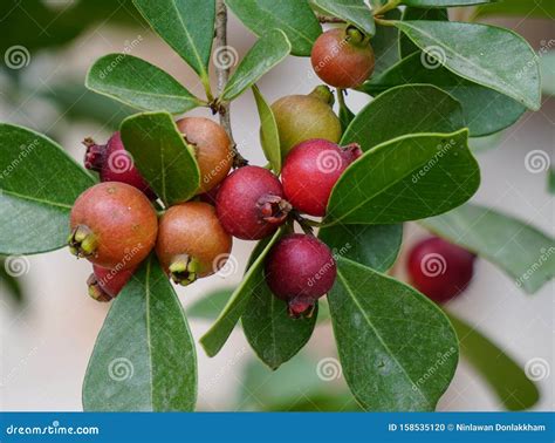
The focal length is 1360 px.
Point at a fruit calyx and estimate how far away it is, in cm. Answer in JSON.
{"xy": [273, 209], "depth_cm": 45.6}
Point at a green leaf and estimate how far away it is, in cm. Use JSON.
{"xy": [461, 89], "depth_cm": 51.0}
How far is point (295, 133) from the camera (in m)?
0.486
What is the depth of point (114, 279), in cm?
47.5
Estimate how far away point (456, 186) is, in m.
0.456
